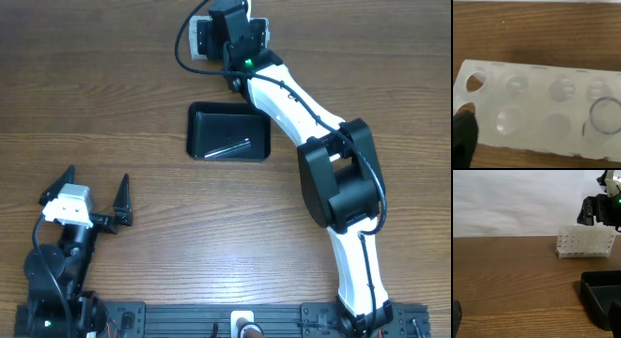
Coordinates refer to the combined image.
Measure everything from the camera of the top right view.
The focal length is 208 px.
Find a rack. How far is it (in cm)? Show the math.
Position in the image: (556, 111)
Edges: (585, 156), (591, 69)
Apparent size = sqrt((591 - 585)**2 + (156 - 69)**2) = 87 px
True size ~ 5.5 cm
Depth = focal length * true size / apparent size = 208 * 5.5 / 87 = 13.1 cm
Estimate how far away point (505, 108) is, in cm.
13.8
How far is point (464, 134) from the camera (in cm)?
8.8
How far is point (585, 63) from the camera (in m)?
0.25
